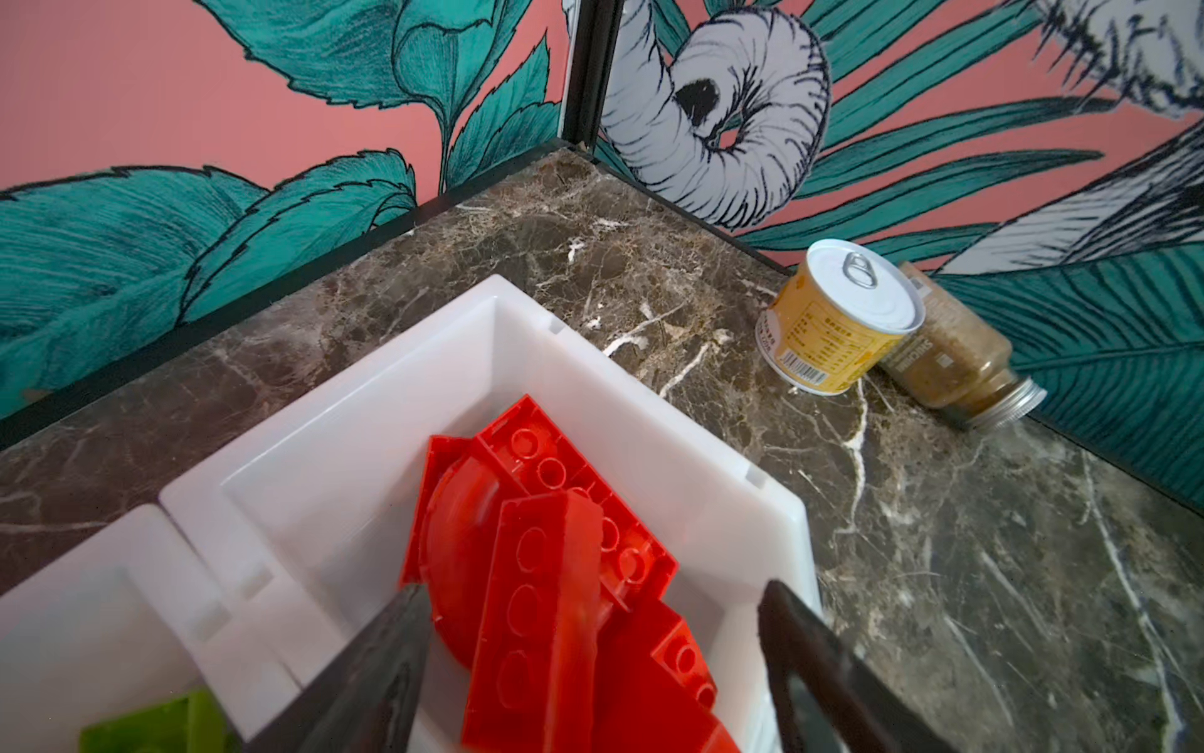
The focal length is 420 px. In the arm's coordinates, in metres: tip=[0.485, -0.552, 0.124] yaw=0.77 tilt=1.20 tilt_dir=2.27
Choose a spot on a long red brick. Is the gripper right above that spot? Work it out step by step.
Long red brick: pixel (541, 587)
Spot straight below the gripper: (571, 635)
Gap right in the picture ≈ -0.009 m
Gap up in the picture ≈ 0.012 m
Picture right, in the arm's axes = (cos(yaw), sin(yaw)) = (cos(0.77), sin(0.77)) = (0.718, 0.696)
Picture up, in the arm's axes = (-sin(yaw), cos(yaw)) = (-0.696, 0.718)
Move = gap right × picture right + gap up × picture up = -0.009 × (0.718, 0.696) + 0.012 × (-0.696, 0.718) = (-0.015, 0.002) m
Target = tip + move = (0.485, -0.552) + (-0.015, 0.002) = (0.470, -0.550) m
Distance to move = √((-0.015)² + 0.002²) = 0.015 m
Lined up (within 0.02 m)? 0.015 < 0.02, so yes
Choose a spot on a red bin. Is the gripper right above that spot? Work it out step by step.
Red bin: pixel (456, 312)
Spot straight below the gripper: (571, 635)
Gap right in the picture ≈ -0.049 m
Gap up in the picture ≈ 0.093 m
Picture right, in the arm's axes = (cos(yaw), sin(yaw)) = (cos(0.77), sin(0.77)) = (0.718, 0.696)
Picture up, in the arm's axes = (-sin(yaw), cos(yaw)) = (-0.696, 0.718)
Move = gap right × picture right + gap up × picture up = -0.049 × (0.718, 0.696) + 0.093 × (-0.696, 0.718) = (-0.100, 0.033) m
Target = tip + move = (0.485, -0.552) + (-0.100, 0.033) = (0.385, -0.519) m
Distance to move = √((-0.100)² + 0.033²) = 0.105 m
Lined up (within 0.02 m)? 0.105 ≥ 0.02, so no
